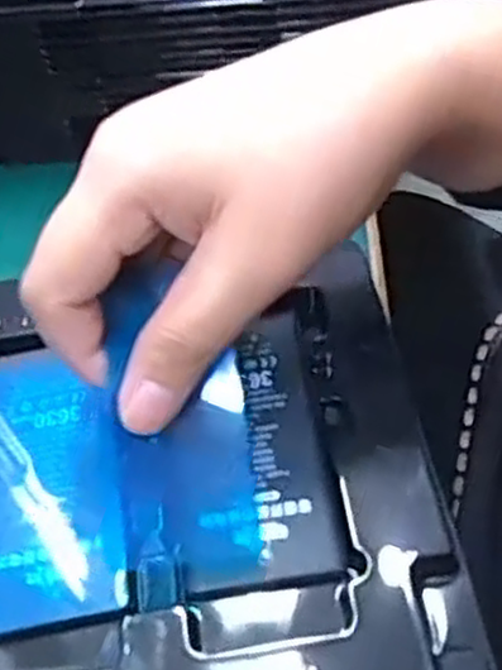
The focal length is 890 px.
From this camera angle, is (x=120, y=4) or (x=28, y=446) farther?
(x=120, y=4)

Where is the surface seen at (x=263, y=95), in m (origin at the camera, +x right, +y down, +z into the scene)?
(0.003, -0.062, 0.226)

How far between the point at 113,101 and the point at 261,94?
17.2 centimetres

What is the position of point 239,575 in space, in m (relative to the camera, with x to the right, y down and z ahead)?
(-0.003, 0.064, 0.248)

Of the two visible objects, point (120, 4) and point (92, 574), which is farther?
point (120, 4)

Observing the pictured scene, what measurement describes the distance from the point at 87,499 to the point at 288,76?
134mm

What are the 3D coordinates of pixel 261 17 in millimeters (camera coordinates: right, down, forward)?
(4, -128, 347)

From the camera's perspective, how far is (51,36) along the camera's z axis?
35.4 cm

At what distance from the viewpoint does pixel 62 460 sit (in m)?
0.272

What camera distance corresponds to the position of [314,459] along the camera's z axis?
266 mm

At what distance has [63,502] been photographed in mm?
264

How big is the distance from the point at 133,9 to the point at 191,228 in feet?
0.536

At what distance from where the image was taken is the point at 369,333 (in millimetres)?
292

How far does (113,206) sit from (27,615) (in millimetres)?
114

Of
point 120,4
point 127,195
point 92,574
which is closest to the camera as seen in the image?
point 127,195

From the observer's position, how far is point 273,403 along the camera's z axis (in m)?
0.277

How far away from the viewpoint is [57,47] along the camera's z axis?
1.175 ft

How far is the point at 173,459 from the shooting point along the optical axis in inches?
10.58

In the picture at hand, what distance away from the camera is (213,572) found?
250mm

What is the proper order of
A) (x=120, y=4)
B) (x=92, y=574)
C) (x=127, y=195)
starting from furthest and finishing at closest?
(x=120, y=4) → (x=92, y=574) → (x=127, y=195)

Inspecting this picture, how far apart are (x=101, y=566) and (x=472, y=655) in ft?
0.324

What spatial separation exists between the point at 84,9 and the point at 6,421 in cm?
17.1

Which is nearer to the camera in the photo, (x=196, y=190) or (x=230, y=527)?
(x=196, y=190)
